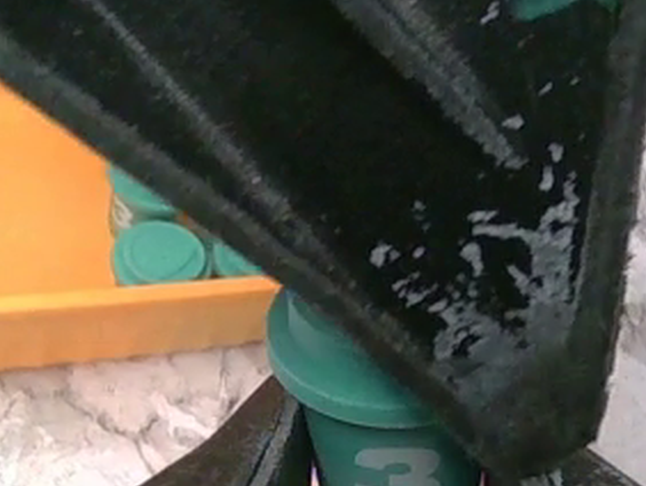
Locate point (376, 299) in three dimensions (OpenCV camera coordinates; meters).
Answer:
(0.005, 0.005, 0.084)

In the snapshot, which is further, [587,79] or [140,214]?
[140,214]

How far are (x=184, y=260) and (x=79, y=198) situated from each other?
79 millimetres

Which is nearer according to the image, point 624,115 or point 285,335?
point 624,115

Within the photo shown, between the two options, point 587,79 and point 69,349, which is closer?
point 587,79

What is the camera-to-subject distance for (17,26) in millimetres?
70

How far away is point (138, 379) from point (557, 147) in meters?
0.302

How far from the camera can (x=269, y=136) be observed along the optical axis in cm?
7.7

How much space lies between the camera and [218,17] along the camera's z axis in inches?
2.82

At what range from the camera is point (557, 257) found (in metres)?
0.080

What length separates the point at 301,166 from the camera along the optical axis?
0.078 m

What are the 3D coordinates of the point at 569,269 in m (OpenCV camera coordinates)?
(0.023, 0.002, 0.081)

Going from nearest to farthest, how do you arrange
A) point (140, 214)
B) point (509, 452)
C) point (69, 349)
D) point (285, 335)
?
point (509, 452) → point (285, 335) → point (69, 349) → point (140, 214)

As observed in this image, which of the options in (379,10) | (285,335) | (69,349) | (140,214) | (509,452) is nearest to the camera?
(379,10)

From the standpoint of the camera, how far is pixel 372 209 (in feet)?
0.262

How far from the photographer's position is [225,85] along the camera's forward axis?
0.245ft

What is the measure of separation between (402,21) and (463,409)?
0.040m

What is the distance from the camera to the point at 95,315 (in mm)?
300

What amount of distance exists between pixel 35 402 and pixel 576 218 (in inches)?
11.62

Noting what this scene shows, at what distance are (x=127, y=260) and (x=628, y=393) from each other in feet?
0.840

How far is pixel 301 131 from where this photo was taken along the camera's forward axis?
0.251 ft

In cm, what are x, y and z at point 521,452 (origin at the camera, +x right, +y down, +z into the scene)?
(2.1, 2.2, 9.2)
